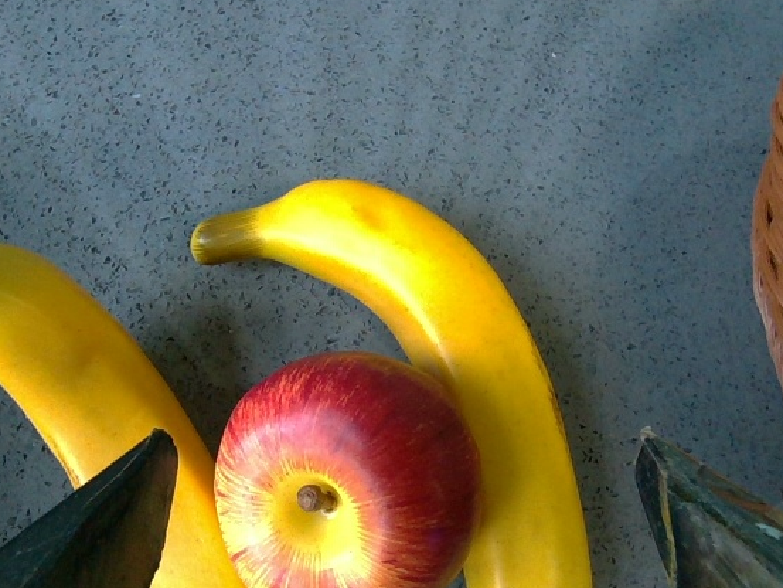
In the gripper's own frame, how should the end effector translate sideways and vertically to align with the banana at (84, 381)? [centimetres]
8.5 centimetres to the left; 2.5 centimetres down

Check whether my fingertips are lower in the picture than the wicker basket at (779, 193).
yes

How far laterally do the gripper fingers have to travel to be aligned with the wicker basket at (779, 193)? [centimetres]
15.1 centimetres to the right

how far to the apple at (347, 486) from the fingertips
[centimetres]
~3.3 centimetres

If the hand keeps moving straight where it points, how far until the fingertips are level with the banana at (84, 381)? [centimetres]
~5.7 centimetres

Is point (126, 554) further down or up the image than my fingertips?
down

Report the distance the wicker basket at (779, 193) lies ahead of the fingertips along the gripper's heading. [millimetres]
~128 millimetres

